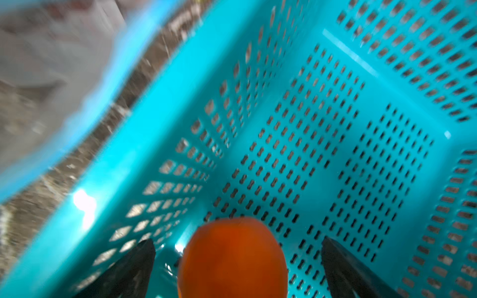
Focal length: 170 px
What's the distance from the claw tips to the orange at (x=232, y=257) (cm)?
0.5 cm

